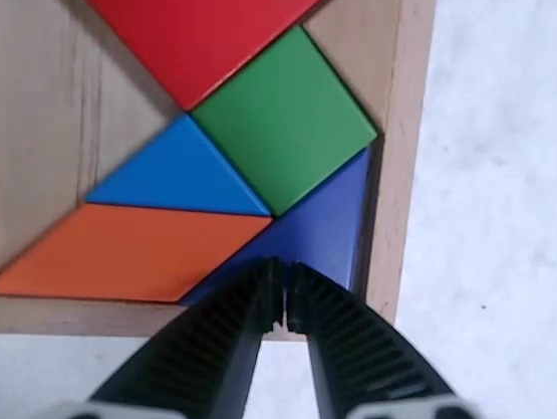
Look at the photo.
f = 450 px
Query: How far back from the lens is the spot at (453, 343) (cm)? Reply in plain English.
Result: Approximately 13.9 cm.
Query: What distance is the spot at (533, 130) from the camera at (cm)? Reply in plain English.
Result: Somewhere near 13.3 cm.
Query: distance from camera to the spot at (283, 270) (cm)? Reply in plain English.
Result: I'd estimate 12.4 cm.
Query: Work out how far the spot at (402, 402) is from the camera's viewpoint. Answer in cm. Reply in plain English.
Result: The spot at (402, 402) sits about 7.8 cm away.
Query: Find the depth of the spot at (535, 318). Answer in cm. Reply in plain English.
Result: 14.0 cm from the camera.
Query: How far does the spot at (412, 157) lie from the point of view of this shot (cm)? Reply in plain English.
Result: The spot at (412, 157) sits about 12.1 cm away.
Query: Depth to the spot at (64, 398), please. Answer in cm. Reply in plain English.
Result: Looks like 13.2 cm.
